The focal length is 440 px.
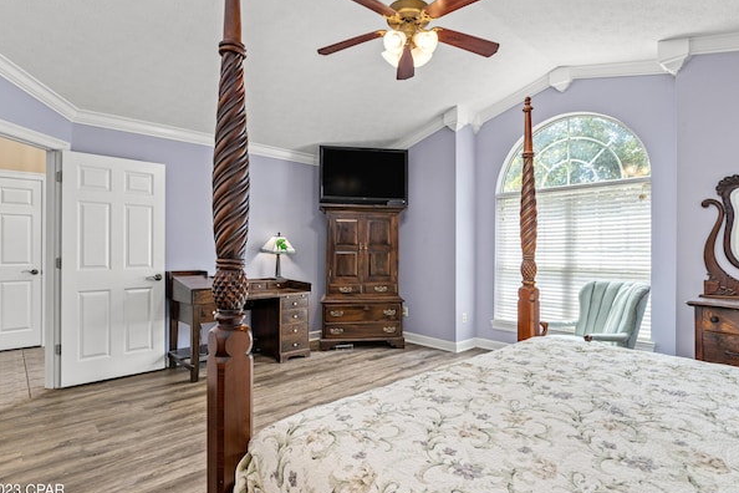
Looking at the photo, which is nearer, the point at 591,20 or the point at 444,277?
the point at 591,20

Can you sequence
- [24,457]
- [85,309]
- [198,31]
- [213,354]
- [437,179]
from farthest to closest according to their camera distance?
[437,179] > [85,309] > [198,31] > [24,457] > [213,354]

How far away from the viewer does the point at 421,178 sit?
532cm

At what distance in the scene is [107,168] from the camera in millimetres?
3781

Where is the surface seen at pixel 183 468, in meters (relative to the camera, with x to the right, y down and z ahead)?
(-0.98, 1.18, 2.34)

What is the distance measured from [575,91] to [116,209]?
4.42 m

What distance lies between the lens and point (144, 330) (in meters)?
3.99

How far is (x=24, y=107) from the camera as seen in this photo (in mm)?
3157

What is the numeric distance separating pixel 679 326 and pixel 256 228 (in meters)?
4.06

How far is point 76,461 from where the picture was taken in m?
2.41

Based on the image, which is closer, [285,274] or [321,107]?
[321,107]

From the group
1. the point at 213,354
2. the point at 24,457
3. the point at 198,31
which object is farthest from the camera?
the point at 198,31

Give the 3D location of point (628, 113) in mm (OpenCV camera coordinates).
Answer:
(2370, -1210, 4019)

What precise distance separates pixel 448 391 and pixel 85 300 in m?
3.41

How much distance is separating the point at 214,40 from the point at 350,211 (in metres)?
2.41

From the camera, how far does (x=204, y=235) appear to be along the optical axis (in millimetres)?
4578

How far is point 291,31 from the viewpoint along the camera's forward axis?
317 cm

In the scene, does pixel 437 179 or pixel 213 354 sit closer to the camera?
pixel 213 354

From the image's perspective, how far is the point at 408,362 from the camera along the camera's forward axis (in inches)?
176

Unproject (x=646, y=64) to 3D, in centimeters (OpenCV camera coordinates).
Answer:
(243, -160, 386)

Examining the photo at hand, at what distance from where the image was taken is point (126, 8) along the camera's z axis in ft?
8.80

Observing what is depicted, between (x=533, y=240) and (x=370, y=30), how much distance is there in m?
1.94

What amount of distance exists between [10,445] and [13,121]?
2082mm
